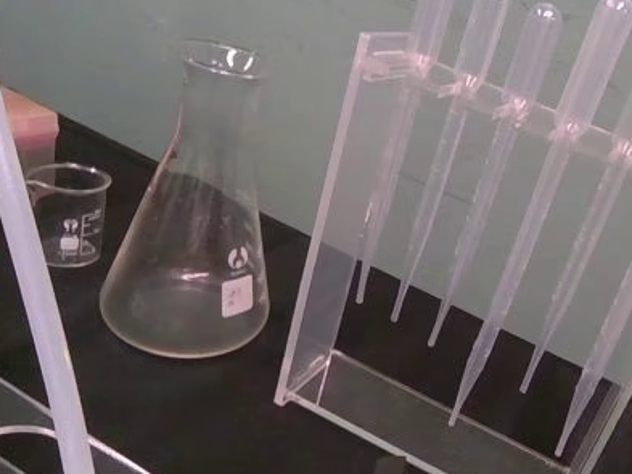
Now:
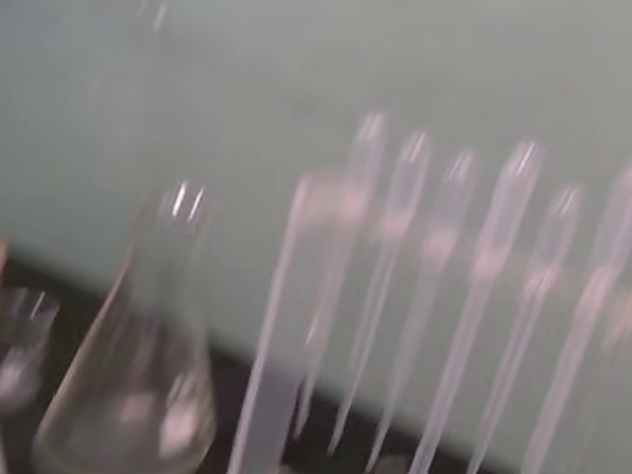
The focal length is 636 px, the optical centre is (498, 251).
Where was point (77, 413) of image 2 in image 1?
[135, 282]
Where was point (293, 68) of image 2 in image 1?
out of view
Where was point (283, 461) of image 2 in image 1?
[337, 345]
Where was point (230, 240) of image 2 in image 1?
[279, 123]
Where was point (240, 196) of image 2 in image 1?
[288, 78]
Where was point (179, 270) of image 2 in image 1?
[231, 136]
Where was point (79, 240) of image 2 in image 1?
[130, 121]
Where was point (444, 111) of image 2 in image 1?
out of view
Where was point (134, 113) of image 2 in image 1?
out of view
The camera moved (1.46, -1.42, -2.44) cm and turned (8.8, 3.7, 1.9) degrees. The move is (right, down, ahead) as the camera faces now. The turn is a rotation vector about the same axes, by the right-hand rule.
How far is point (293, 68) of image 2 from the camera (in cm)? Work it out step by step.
Match in image 1: out of view, so can't triangulate
Depth by eye ~ 73.0 cm
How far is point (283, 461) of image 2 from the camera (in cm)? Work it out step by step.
Match in image 1: (337, 345)
Lens distortion: small
Without the rotation = (337, 345) rotated by (-8.8, -3.7, -1.9) degrees = (291, 457)
Shift in x = 291 - 283 = 8 px, too small to triangulate
Depth by eye ~ 37.8 cm
